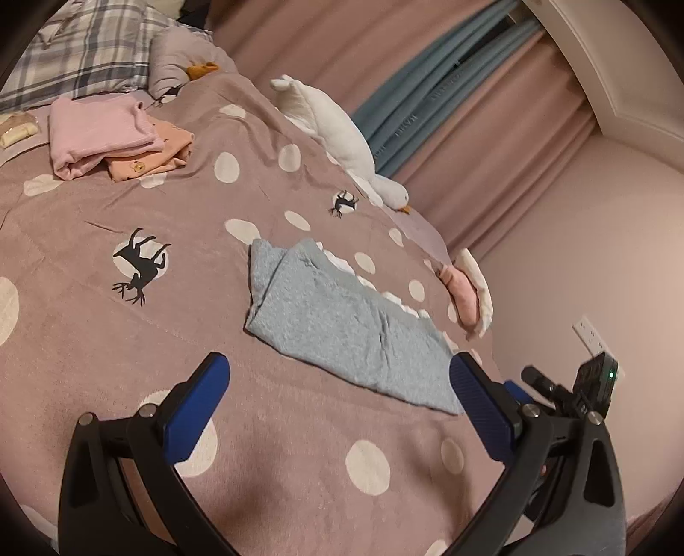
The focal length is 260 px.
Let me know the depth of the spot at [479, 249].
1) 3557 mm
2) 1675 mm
2
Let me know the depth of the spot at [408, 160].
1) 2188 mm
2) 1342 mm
2
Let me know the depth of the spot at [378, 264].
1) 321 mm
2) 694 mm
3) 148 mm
2
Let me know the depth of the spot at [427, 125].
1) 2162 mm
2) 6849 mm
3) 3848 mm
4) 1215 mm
4
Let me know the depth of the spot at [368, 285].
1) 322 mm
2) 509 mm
2
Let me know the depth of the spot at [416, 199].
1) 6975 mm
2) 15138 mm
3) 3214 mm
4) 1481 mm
4
